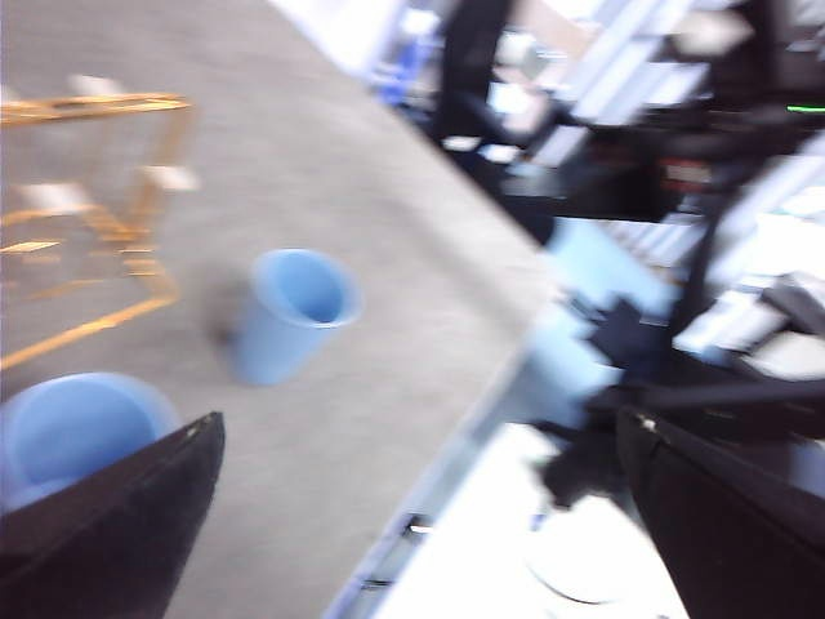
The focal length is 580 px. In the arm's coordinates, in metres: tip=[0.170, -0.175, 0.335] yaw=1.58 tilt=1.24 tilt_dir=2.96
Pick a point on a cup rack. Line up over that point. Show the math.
Cup rack: pixel (97, 108)
Where the gripper would land: below the picture
Offset right in the picture ≈ -0.159 m
Offset up in the picture ≈ 0.289 m
Picture right, in the arm's axes = (cos(yaw), sin(yaw)) = (cos(1.58), sin(1.58)) = (-0.009, 1.000)
Picture up, in the arm's axes = (-sin(yaw), cos(yaw)) = (-1.000, -0.009)
Move = offset right * picture right + offset up * picture up = -0.159 * (-0.009, 1.000) + 0.289 * (-1.000, -0.009) = (-0.288, -0.162) m
Goal = tip + move = (0.170, -0.175) + (-0.288, -0.162) = (-0.118, -0.337) m
Distance to move = sqrt((-0.288)^2 + (-0.162)^2) = 0.330 m
Lined up before moving (within 0.02 m)? 0.330 >= 0.02, so no
